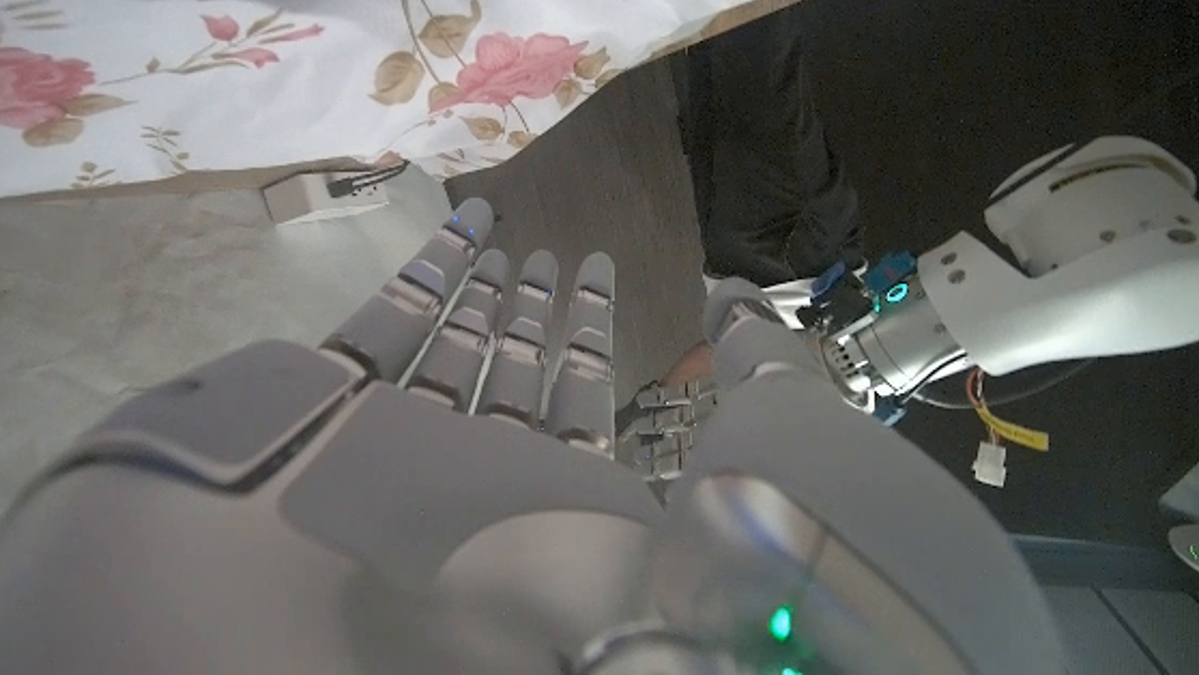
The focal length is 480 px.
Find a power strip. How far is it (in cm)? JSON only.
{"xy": [301, 200], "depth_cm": 56.6}
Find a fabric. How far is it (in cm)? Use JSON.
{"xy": [95, 41], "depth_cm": 15.6}
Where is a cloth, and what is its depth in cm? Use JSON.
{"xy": [29, 308], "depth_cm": 36.8}
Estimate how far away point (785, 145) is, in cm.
73.2
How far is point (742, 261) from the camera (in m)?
0.879
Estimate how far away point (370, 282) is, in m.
0.675
